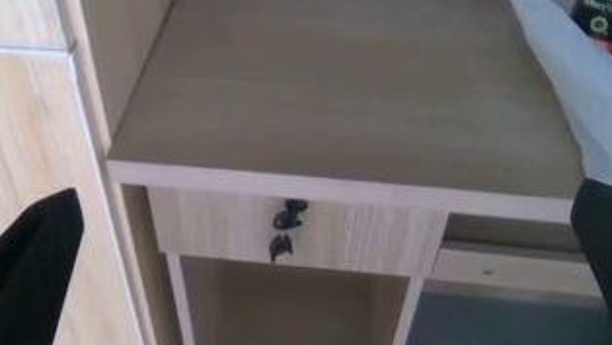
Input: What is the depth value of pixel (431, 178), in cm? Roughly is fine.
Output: About 54 cm
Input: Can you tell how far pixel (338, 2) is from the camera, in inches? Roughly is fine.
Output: About 28 in
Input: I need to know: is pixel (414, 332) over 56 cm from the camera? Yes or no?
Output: Yes
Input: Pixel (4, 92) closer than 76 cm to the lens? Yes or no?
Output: Yes
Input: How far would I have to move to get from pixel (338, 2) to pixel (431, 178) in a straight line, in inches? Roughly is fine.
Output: About 11 in
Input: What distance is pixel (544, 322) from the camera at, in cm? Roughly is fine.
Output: About 113 cm
